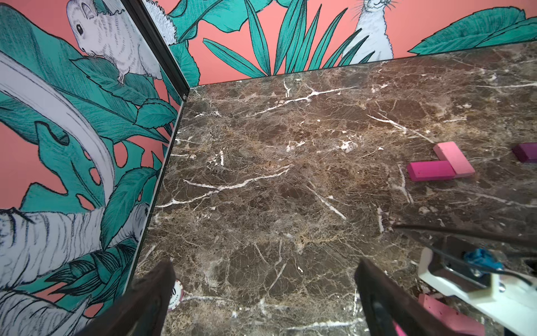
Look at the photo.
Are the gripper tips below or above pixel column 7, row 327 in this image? The gripper tips appear above pixel column 7, row 327 in the image.
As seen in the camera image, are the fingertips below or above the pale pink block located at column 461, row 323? The fingertips appear above the pale pink block located at column 461, row 323 in the camera image.
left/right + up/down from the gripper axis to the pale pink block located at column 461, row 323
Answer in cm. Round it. It's 24 centimetres to the right and 17 centimetres down.
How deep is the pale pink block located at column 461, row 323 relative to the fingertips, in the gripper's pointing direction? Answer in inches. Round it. Around 2 inches to go.
